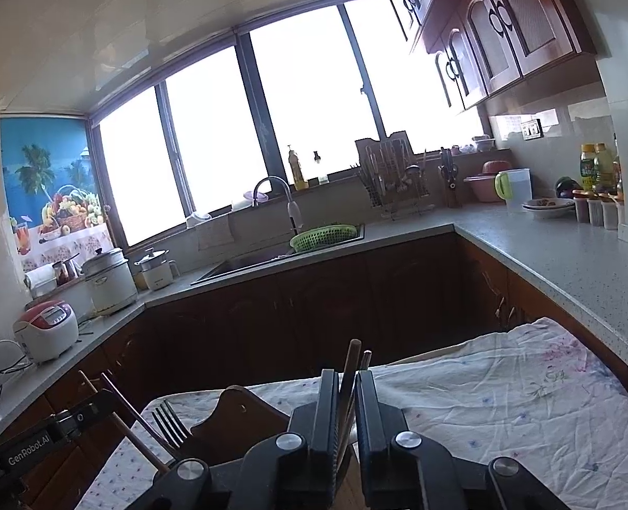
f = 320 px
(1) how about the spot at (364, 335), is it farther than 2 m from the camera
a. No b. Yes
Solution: a. No
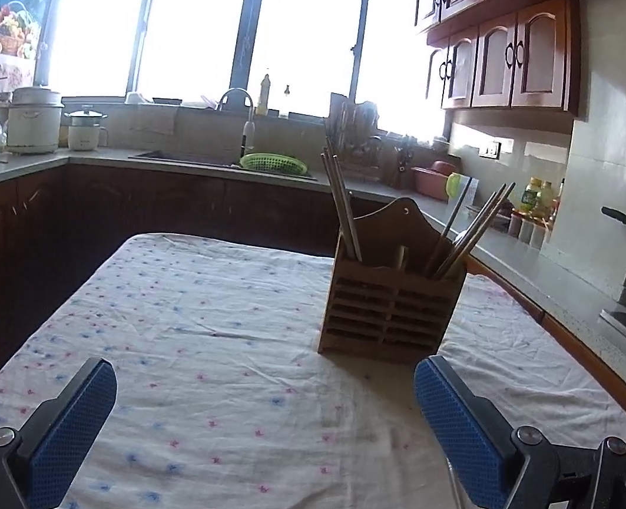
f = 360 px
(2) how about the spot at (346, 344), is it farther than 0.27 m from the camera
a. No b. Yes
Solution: b. Yes
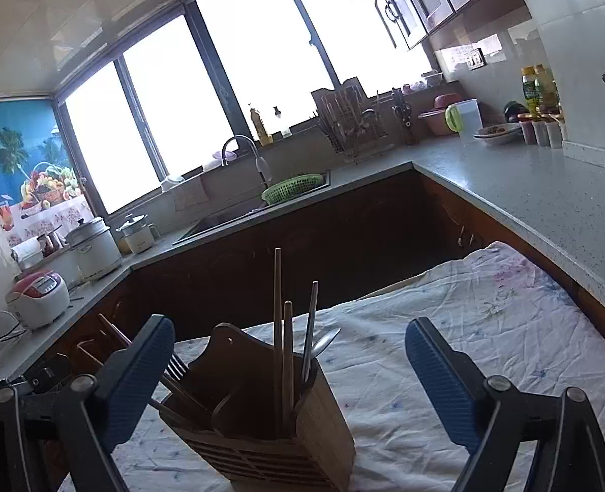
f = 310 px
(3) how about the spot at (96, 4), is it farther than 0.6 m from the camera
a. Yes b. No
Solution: a. Yes
